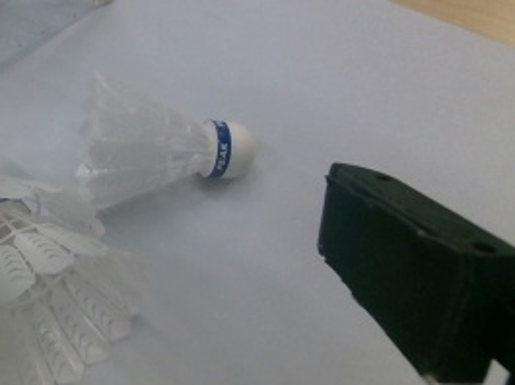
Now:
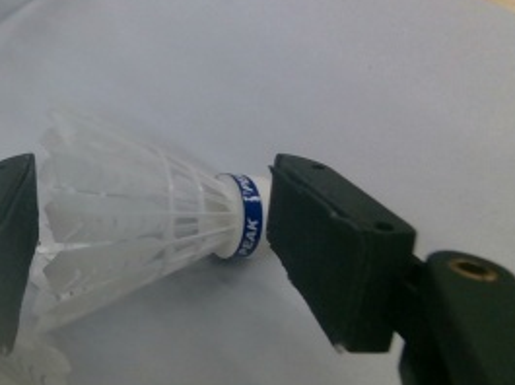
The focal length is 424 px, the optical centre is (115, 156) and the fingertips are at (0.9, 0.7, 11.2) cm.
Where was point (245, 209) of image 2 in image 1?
[219, 140]
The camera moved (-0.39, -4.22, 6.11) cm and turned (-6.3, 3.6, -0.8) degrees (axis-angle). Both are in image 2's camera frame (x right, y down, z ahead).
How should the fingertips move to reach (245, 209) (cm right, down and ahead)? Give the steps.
Match in image 1: (219, 140)
Lens distortion: small
Without the rotation = (219, 140) rotated by (6.3, -3.6, 0.8) degrees = (193, 95)
Shift in y = 95 - 209 = -114 px
Pixels from centre = 95 - 156 = -61 px
Depth = (focal length · move down - pixels from centre · move ahead) / shift = (424 · (-4.22) - (-61) · 6.11) / (-114) = (-1789.28 - (-372.71)) / (-114) = -1416.57 / (-114) = 12.4 cm
Right of the camera = (x - centre x) · depth / focal length = (245 - 115) · 12.4 / 424 = 3.8 cm
Down from the camera = (y - centre y) · depth / focal length = (209 - 156) · 12.4 / 424 = 1.6 cm
From the fingertips = (right, down, depth) - fingertips = (3.8, 1.6, 12.4) - (0.9, 0.7, 11.2) = (2.9, 0.9, 1.2) cm
Would closing now pinch that exact spot? maybe
